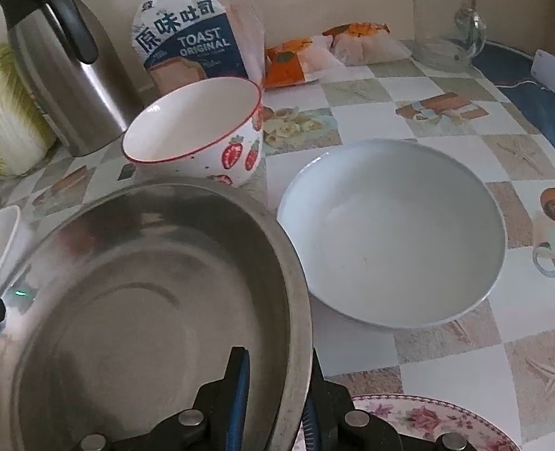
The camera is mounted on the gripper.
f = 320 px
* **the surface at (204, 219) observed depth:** 6.7 inches
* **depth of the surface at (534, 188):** 8.0 inches
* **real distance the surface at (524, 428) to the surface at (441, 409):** 2.7 inches
